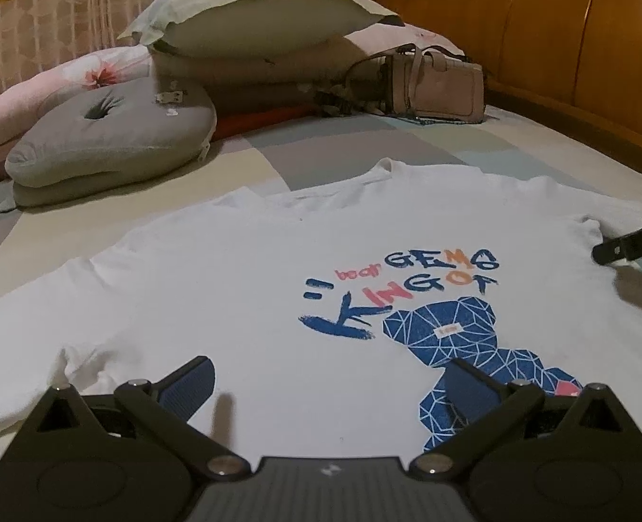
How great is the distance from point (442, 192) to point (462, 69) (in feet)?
1.49

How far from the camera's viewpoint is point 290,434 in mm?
140

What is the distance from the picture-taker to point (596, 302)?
0.20m

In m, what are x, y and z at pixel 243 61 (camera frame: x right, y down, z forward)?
(-0.146, -0.375, 0.576)

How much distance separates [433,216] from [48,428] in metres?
0.29

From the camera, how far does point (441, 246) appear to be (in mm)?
256

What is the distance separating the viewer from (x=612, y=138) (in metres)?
0.56

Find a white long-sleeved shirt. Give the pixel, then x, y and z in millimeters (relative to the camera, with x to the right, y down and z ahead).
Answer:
(248, 289), at (-46, 18, 221)

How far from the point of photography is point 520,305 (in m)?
0.20

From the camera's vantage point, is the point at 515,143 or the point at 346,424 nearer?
the point at 346,424

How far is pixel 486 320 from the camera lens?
191 millimetres

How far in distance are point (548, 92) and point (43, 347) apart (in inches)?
41.45

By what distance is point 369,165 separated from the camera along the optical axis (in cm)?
40.1

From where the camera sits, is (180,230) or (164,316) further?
(180,230)

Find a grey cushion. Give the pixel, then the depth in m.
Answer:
(111, 132), 0.357 m

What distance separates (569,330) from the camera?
0.18 meters

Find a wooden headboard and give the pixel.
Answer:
(572,37)

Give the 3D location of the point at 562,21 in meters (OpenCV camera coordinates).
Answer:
(0.614, -0.631, 0.591)

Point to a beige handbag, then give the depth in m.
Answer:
(434, 84), 0.615 m

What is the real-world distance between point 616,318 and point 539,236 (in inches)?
4.17

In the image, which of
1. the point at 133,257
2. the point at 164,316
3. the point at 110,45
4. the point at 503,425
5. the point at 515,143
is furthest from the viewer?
the point at 110,45
